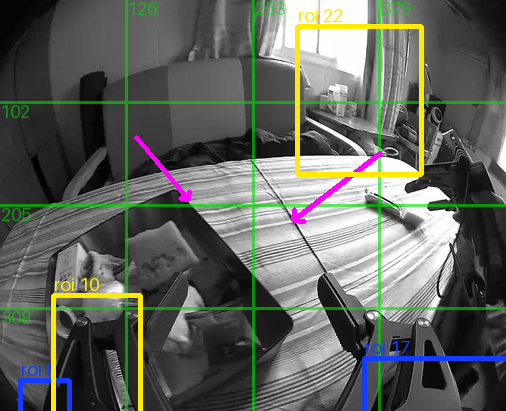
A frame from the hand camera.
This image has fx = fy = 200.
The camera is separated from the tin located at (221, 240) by 228 mm.
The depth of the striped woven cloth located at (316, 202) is 387 mm.
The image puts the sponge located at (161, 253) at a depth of 194 mm.
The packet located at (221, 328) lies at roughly 152 mm from the camera.
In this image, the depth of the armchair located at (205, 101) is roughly 802 mm.
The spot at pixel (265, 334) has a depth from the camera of 193 mm.
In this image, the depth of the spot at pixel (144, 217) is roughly 295 mm.
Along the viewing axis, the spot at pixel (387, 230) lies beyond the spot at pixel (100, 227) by 83 mm.
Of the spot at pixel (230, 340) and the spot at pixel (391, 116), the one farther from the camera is the spot at pixel (391, 116).
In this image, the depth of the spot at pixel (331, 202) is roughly 390 mm.
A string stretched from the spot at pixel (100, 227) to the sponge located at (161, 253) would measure 160 mm.
